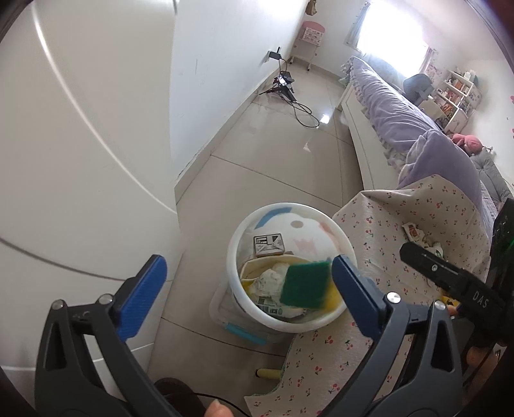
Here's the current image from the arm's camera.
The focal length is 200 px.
Q: Work out whether the bin or the table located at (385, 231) is the more distant one.
A: table
Q: Compute the real length of the small box. Report lengths in mm.
A: 50
Q: From the purple bed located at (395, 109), how far is the small box located at (269, 244)? Report lengths in mm.
A: 783
Q: which is deeper the flat wrapper or the purple bed
A: purple bed
Q: ok so the sponge and the small box, which one is further away from the camera in this shot
A: small box
